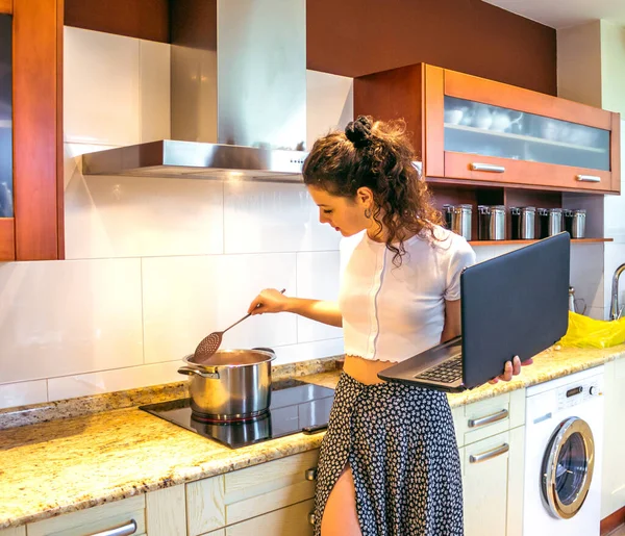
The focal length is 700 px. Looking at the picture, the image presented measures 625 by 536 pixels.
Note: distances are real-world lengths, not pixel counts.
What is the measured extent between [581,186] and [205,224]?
1.86 meters

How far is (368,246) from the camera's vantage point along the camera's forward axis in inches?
74.0

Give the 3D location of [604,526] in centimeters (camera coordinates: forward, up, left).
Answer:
(327, -121, -137)

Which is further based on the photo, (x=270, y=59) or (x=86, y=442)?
(x=270, y=59)

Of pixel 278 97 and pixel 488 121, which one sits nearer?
pixel 278 97

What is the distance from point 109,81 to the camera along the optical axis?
6.97ft

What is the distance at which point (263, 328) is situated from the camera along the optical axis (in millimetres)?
2525

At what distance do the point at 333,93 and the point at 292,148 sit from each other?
1.81ft

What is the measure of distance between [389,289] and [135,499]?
0.79 metres

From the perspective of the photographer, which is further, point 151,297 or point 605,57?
point 605,57

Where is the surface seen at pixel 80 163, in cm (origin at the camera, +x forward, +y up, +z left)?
(207, 31, 68)

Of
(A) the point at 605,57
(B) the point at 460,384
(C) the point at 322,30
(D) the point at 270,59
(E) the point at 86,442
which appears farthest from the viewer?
(A) the point at 605,57

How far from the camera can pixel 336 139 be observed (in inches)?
68.3

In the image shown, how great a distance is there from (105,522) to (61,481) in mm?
136

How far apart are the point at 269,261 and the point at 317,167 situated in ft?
2.72

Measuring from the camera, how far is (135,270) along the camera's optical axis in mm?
2201

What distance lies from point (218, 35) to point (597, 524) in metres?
2.52

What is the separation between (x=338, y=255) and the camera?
2758mm

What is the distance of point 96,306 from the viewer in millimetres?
2129

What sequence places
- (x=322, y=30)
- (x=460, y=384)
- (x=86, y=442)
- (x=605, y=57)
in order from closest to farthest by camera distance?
(x=460, y=384) < (x=86, y=442) < (x=322, y=30) < (x=605, y=57)

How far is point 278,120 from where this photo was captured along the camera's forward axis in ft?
7.22

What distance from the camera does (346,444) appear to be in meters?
1.79

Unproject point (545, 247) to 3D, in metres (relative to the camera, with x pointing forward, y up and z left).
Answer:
(1.61, 0.05, -0.54)
